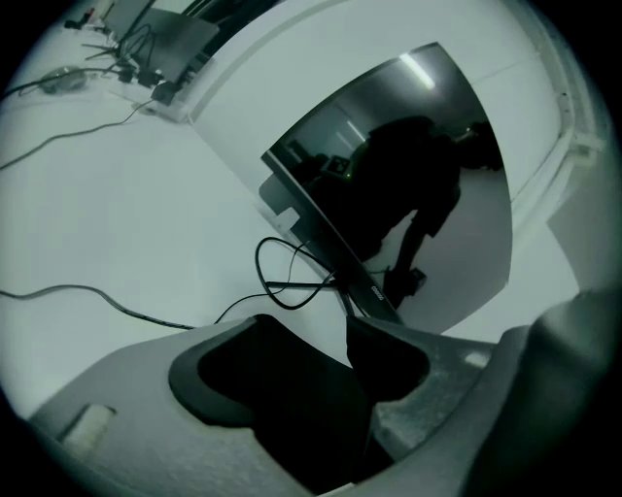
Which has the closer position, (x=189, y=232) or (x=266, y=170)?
(x=189, y=232)

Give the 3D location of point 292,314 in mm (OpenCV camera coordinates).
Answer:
(-28, 107, 219)

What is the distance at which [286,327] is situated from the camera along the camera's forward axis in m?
0.194

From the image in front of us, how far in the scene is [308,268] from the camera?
334mm

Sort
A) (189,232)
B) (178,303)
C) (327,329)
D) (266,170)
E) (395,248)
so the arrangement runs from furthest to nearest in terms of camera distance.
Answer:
(266,170) > (327,329) > (395,248) > (189,232) > (178,303)

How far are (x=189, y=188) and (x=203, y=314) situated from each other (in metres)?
0.189

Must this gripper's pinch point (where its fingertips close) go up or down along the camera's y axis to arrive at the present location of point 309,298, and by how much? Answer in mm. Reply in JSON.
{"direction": "down", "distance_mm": 36}

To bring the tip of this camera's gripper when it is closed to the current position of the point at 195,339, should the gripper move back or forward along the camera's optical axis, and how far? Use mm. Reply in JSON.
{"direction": "back", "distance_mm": 57}

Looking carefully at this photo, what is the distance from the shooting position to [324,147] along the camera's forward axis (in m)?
0.178

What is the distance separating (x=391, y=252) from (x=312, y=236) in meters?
0.174

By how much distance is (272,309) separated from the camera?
0.196 m

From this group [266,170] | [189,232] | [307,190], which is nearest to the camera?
[189,232]

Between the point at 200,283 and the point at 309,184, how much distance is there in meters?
0.188

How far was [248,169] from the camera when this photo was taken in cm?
35.0

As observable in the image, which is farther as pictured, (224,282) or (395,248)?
(395,248)

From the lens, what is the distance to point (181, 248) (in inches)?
5.35

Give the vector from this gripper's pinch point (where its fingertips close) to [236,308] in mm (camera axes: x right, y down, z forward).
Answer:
(-94, 18, 45)

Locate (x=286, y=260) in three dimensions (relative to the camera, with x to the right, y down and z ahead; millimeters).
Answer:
(-47, 26, 287)

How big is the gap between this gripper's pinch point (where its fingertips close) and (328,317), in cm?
20.9

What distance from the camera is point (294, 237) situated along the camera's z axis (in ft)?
1.161

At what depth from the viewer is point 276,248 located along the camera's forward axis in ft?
0.930

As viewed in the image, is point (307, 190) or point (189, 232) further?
point (307, 190)

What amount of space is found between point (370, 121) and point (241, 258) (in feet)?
0.874

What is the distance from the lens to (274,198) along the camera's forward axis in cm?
31.5

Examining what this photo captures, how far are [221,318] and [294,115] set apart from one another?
18.22 inches

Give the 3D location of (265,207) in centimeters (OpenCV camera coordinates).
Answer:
(-10.3, -9.4, 32.9)

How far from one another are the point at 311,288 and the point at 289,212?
0.175 metres
